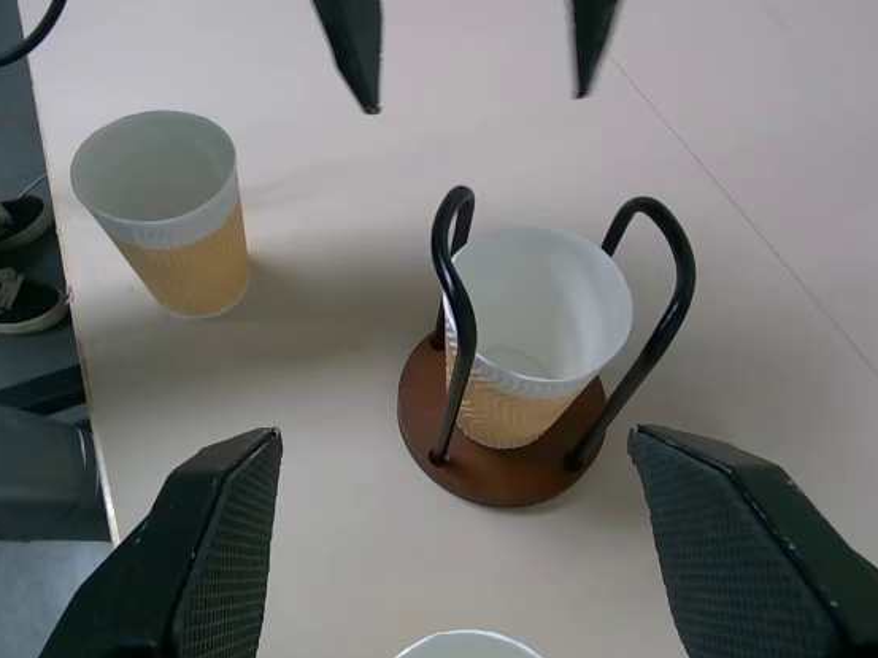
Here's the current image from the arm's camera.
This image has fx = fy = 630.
**Question:** gripper aperture needed for the cup at pixel (153, 175)? No need to be exact.
**Answer:** 3 inches

**Question:** Check the length of the cup at pixel (153, 175). No need to be exact.
**Answer:** 4 inches

**Question:** From the camera, how far is the holder at pixel (527, 476)? No need to be exact.
**Answer:** 12 inches

**Question:** depth from camera for the cup at pixel (153, 175)
No need to be exact.
**Answer:** 12 inches

